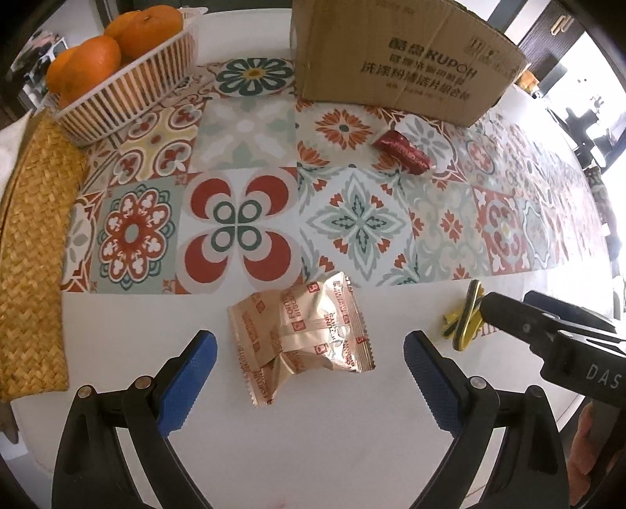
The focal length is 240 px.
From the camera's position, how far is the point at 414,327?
167mm

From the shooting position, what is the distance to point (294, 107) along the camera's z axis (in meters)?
0.200

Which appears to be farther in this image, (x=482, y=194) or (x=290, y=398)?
(x=482, y=194)

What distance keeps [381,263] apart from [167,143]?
21.9cm

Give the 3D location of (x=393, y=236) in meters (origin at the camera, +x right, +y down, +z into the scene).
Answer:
(0.066, -0.023, 0.181)

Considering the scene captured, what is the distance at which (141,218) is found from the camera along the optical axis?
6.26 inches

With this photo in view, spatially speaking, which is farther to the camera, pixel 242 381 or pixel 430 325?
pixel 430 325

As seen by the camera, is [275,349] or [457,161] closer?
[275,349]

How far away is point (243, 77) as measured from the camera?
20.5cm

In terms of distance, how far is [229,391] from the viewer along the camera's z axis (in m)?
0.141

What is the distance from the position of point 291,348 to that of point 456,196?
0.207m

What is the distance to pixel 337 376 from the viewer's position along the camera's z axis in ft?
0.501

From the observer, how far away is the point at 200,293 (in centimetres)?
15.4

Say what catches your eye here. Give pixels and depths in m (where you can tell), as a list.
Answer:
- cardboard box (398,54)
- gold biscuit packet (303,345): 0.121 m
- patterned mat (243,219): 0.169 m

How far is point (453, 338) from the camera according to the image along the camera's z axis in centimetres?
14.7

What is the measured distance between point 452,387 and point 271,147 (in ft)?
0.669

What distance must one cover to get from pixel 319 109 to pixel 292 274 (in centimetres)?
16.7

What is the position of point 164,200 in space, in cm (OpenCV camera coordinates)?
(-11.8, -5.4, 16.4)
